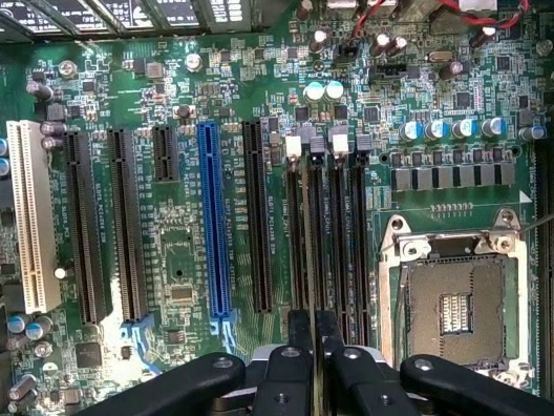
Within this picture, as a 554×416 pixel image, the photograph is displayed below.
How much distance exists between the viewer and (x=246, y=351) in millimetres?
206

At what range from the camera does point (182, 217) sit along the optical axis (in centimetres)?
20.0

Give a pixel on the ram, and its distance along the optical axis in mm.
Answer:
(310, 257), 199 mm

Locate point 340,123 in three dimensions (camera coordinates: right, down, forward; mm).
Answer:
(31, -41, 200)

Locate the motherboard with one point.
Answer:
(175, 257)

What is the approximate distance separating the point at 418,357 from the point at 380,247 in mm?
100

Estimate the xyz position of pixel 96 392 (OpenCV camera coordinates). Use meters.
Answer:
(-0.090, 0.092, 0.204)

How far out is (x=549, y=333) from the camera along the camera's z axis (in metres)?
0.209

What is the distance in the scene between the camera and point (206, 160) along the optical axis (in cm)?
18.9

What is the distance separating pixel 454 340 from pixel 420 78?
0.132m

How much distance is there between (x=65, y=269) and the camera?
7.36 inches

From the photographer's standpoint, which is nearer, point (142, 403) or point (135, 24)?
point (142, 403)

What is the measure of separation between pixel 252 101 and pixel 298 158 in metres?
0.037

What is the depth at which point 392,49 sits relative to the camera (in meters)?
0.191

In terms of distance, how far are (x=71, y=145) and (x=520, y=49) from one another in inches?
8.65

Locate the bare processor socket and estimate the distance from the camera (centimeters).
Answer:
(456, 304), 20.6 centimeters

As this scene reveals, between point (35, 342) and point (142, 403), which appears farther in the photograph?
point (35, 342)

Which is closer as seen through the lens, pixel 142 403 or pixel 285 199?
pixel 142 403

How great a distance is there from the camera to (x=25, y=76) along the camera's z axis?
192 mm

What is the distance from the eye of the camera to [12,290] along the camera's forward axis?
0.193m
